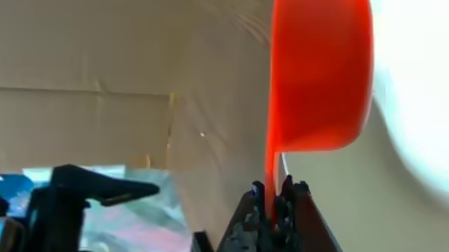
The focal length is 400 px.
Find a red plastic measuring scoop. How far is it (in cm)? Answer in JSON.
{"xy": [321, 33], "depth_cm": 9.7}
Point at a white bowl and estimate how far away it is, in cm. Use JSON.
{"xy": [437, 175], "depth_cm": 23.2}
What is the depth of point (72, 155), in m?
0.983
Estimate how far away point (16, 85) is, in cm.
87.3
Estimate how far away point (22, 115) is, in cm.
90.2
